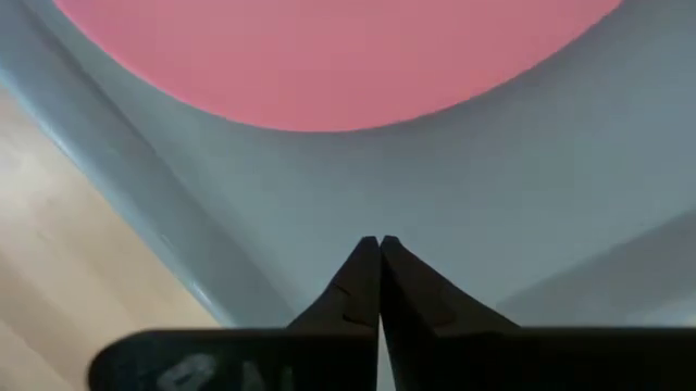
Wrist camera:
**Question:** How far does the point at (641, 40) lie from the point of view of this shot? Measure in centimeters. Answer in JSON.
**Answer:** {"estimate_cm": 10.8}

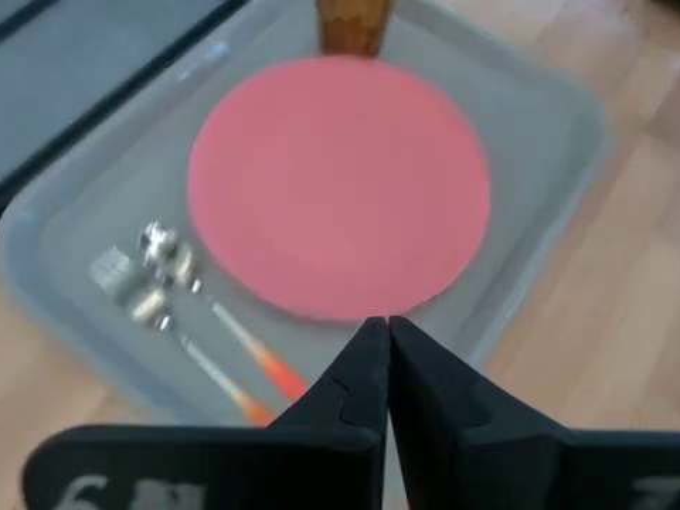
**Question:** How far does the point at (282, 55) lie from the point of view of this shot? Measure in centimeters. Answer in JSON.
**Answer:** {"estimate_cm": 45.5}

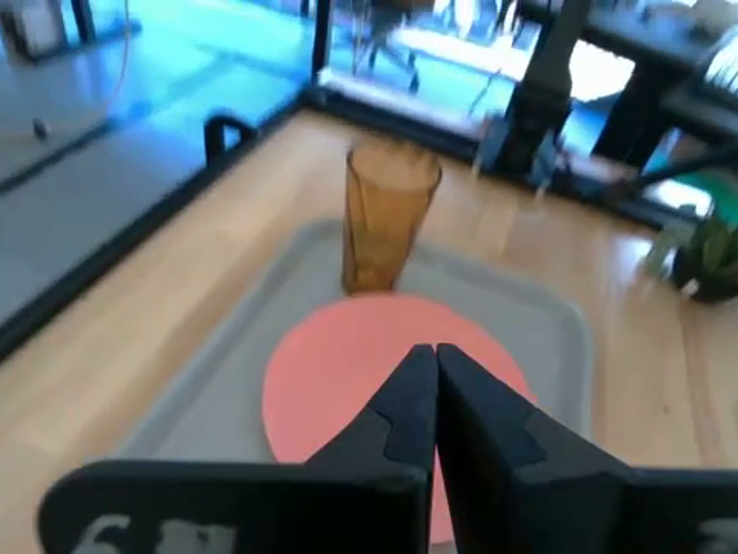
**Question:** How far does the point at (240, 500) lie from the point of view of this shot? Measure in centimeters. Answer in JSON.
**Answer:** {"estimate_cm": 3.6}

